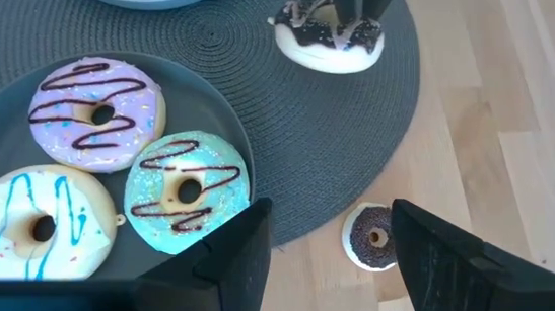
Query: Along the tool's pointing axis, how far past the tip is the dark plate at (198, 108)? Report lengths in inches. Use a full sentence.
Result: To be level with the dark plate at (198, 108), the gripper must still advance 6.1 inches.
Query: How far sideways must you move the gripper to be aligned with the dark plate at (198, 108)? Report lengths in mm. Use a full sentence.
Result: Compared with the fingertips, the dark plate at (198, 108) sits off to the side by 92 millimetres left.
